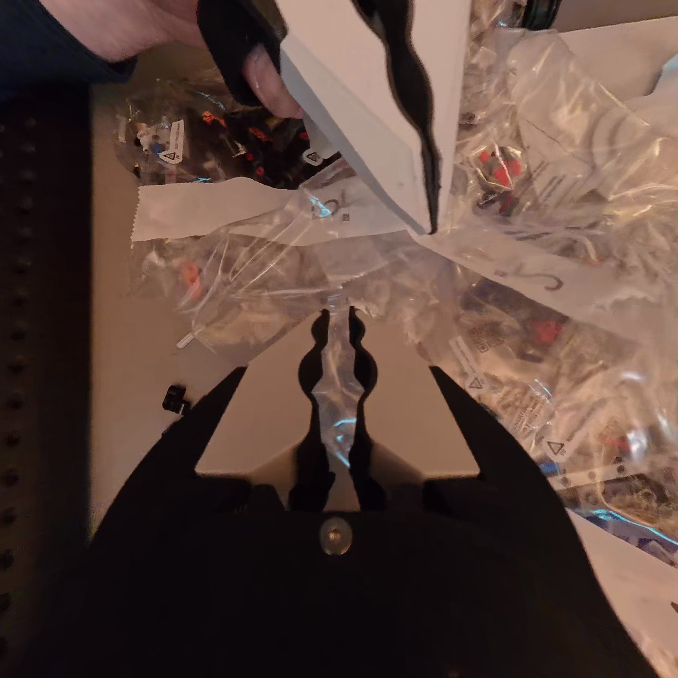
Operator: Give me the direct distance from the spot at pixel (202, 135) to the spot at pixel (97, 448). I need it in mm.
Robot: 226 millimeters.
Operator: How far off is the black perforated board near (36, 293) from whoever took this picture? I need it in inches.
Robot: 7.3 inches.
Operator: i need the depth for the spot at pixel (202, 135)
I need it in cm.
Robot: 20.3 centimeters.
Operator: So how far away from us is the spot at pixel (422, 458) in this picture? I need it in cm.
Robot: 6.7 centimeters.
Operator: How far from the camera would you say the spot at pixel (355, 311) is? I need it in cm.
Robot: 12.7 centimeters.
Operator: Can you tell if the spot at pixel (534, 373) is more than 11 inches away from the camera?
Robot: No.
